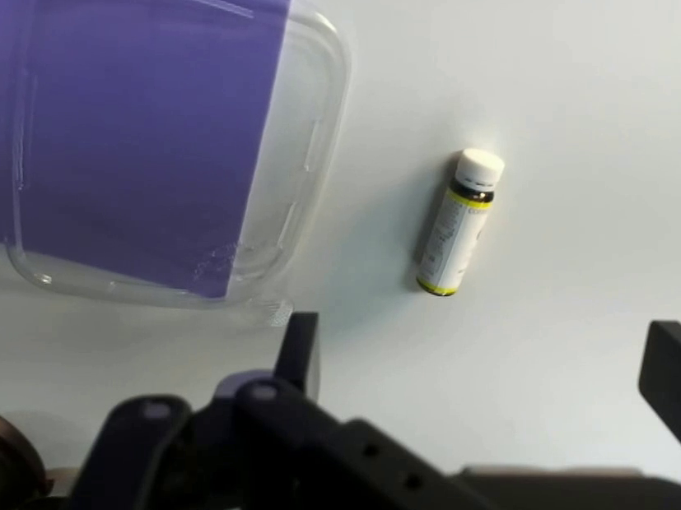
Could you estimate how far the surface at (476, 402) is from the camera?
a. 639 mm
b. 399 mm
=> b. 399 mm
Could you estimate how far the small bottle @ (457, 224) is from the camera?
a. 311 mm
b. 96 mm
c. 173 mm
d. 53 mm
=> a. 311 mm
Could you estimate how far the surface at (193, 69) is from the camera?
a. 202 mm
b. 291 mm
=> b. 291 mm
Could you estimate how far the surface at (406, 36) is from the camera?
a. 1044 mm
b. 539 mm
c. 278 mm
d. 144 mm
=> c. 278 mm
